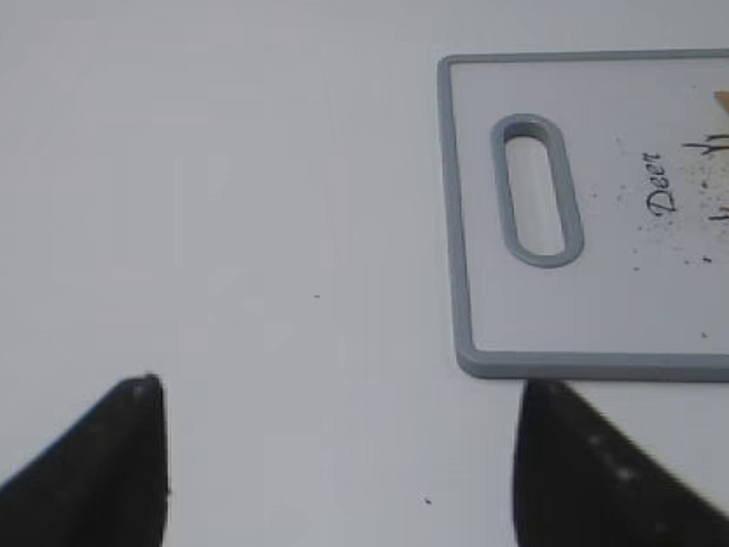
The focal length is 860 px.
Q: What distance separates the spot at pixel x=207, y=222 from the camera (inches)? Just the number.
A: 18.1
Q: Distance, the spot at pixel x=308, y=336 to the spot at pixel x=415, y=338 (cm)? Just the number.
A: 5.1
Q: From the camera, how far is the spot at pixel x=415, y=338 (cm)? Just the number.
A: 41.2
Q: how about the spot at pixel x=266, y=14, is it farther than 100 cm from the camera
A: No
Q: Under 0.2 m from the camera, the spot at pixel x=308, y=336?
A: No
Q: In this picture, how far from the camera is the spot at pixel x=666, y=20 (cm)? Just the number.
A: 55.9
